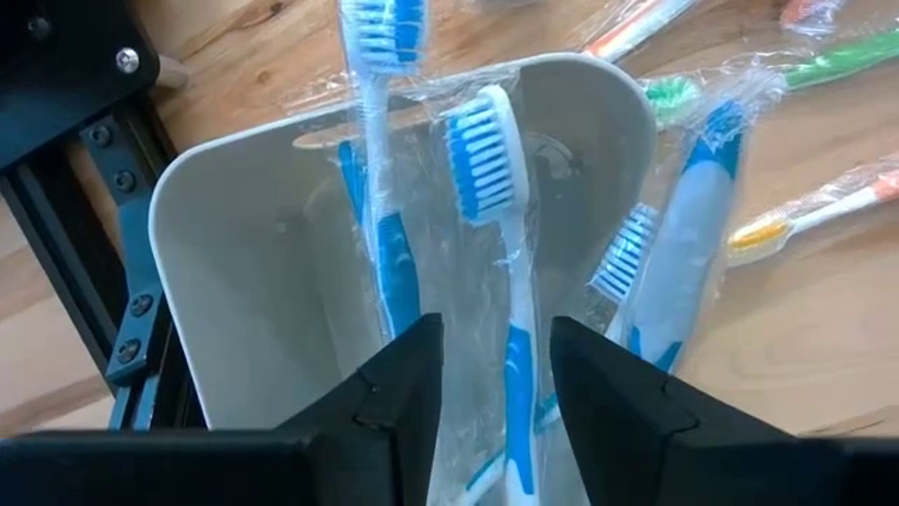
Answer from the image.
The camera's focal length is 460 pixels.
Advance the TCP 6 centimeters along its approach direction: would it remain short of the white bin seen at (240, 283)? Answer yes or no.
No

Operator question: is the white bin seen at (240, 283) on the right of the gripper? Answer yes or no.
No

